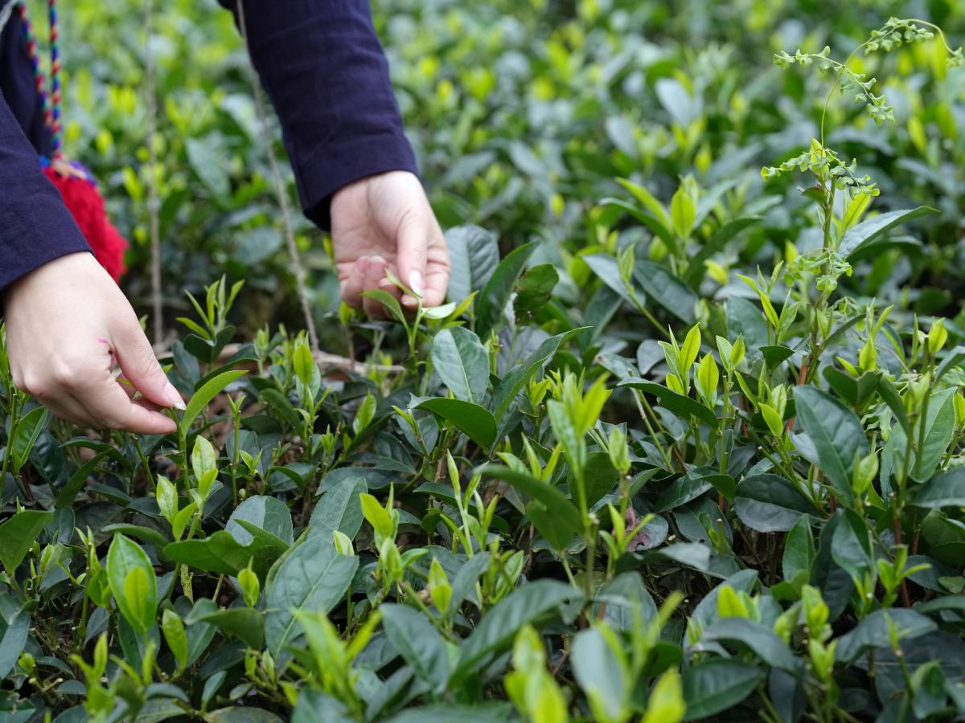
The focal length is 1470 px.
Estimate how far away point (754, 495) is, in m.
0.834
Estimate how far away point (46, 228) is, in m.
0.819
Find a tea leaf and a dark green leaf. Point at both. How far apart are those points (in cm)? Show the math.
Tea leaf: pixel (305, 588), depth ≈ 77.3 cm
Dark green leaf: pixel (513, 618), depth ≈ 70.3 cm
Offset in the image plane ≈ 10.8 cm
Depth offset = 77.3 - 70.3 = 7.0 cm
Total distance = √(offset in the image plane² + depth offset²) = √(10.8² + 7.0²) = 12.9 cm
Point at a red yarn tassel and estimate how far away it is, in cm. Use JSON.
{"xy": [90, 215], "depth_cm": 110.9}
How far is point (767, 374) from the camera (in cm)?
88.4
